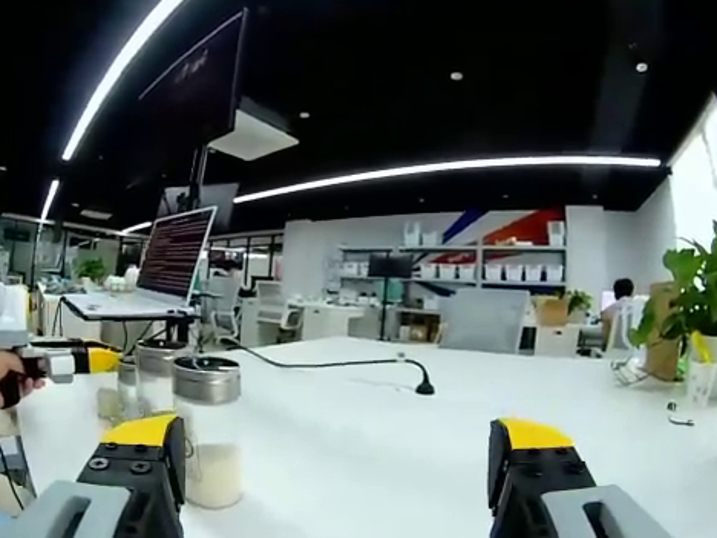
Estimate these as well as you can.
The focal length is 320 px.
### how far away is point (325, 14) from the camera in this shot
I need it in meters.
1.67 meters

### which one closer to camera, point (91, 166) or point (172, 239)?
Point (172, 239)

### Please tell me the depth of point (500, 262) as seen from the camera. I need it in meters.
4.84 meters

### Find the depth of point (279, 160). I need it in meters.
4.14 meters

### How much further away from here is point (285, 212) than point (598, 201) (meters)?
1.68 meters

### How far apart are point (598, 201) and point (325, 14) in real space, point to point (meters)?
5.03 meters

